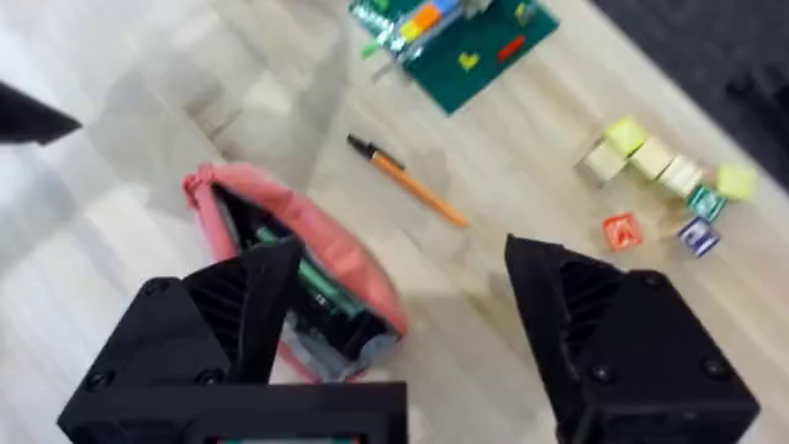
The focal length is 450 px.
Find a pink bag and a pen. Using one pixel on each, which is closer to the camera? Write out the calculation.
Pink bag: pixel (242, 205), depth ≈ 38.9 cm
Pen: pixel (385, 162), depth ≈ 44.4 cm
Depths: 38.9 < 44.4
Closer to the camera: pink bag
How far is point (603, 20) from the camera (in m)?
0.483
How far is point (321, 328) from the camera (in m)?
0.396
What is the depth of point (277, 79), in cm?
46.8
